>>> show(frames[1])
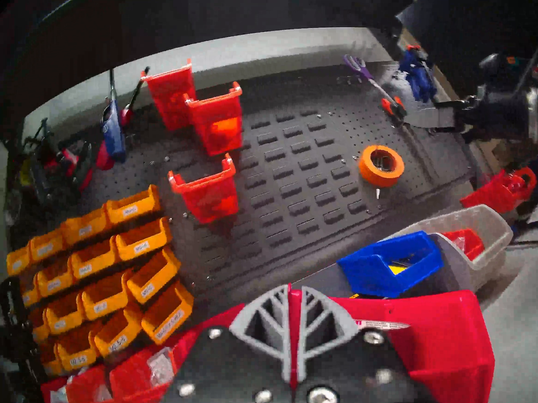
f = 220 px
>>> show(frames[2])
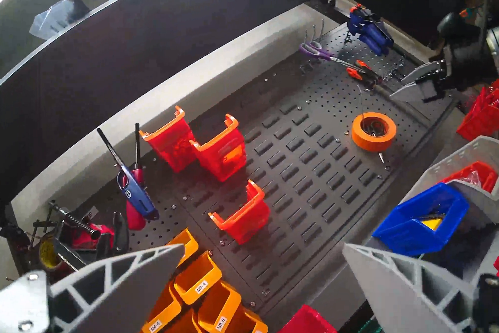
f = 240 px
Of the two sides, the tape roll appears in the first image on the right.
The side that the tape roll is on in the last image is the right.
